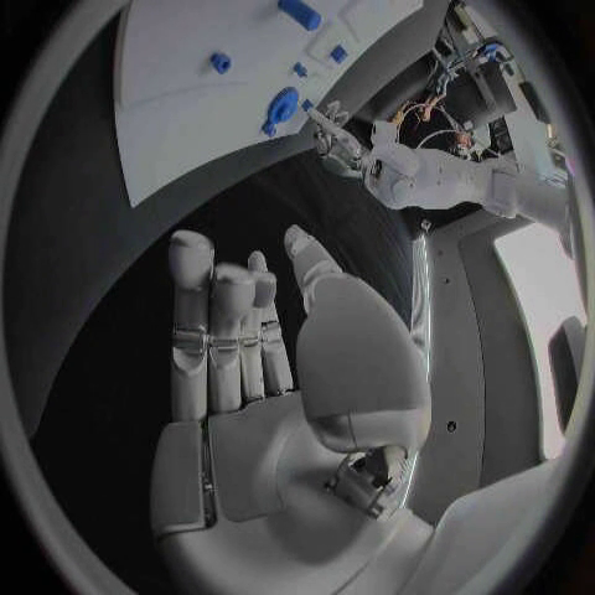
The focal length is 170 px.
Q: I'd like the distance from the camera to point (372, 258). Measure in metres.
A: 1.408
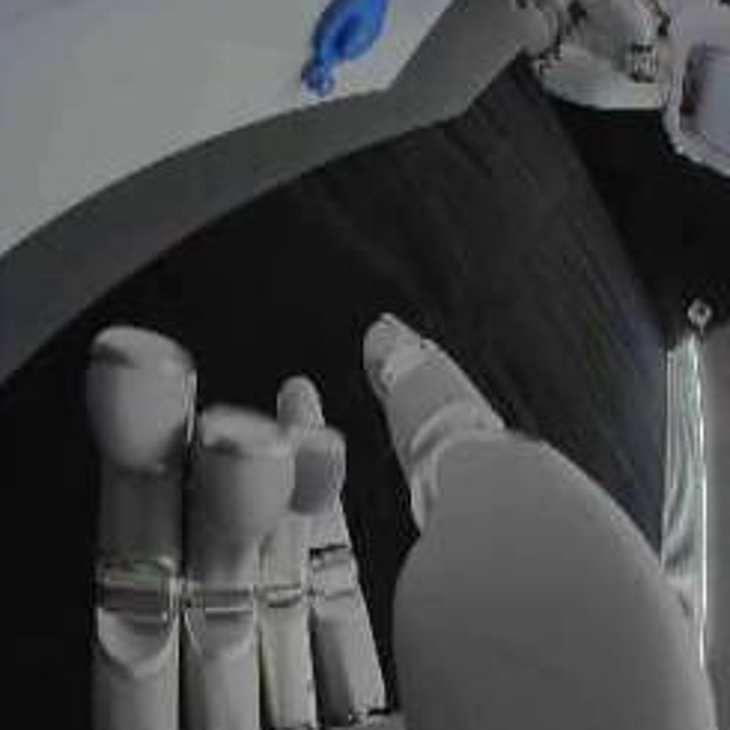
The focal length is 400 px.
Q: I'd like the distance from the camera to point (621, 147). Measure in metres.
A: 2.491
